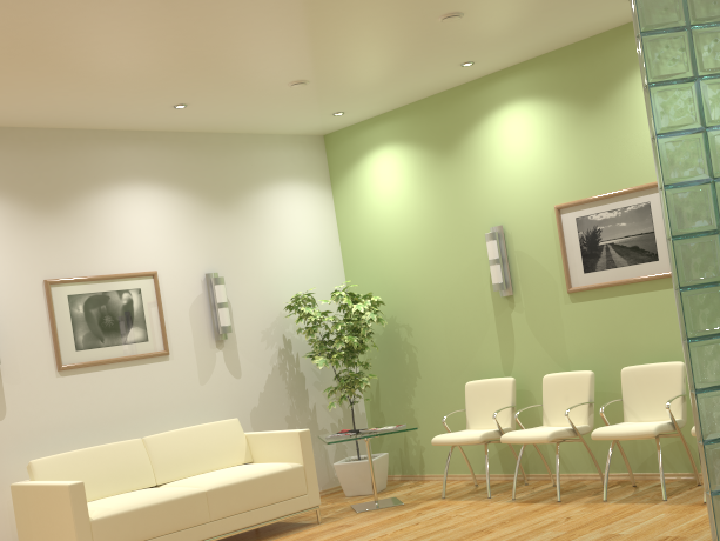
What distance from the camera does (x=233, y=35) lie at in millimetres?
6527

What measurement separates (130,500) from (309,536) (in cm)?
134

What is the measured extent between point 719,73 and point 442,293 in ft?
17.0

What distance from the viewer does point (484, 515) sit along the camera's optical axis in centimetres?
734

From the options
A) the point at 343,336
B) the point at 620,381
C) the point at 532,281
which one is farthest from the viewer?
the point at 343,336

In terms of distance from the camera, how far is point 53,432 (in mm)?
7764

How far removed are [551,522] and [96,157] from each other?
4521 millimetres

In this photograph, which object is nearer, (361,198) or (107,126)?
(107,126)

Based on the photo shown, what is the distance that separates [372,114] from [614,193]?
102 inches

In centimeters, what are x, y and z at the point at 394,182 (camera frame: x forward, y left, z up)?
(948, -31, 79)

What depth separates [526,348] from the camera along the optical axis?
852 cm

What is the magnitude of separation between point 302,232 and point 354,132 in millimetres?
1049

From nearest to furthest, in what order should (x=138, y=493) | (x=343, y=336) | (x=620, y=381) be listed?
(x=138, y=493), (x=620, y=381), (x=343, y=336)

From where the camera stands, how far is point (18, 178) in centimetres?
789

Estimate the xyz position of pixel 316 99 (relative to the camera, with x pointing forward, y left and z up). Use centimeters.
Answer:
(857, 35, 139)

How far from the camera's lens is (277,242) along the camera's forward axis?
952cm

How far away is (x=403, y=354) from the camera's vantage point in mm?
9538

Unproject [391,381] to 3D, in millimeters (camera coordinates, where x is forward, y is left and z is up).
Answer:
(9667, -296, -1036)

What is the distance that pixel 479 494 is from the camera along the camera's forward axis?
8246mm

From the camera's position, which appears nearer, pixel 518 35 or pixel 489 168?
pixel 518 35

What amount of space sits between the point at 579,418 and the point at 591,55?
2.72 meters

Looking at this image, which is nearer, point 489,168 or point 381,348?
point 489,168

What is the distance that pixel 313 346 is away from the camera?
9294 mm
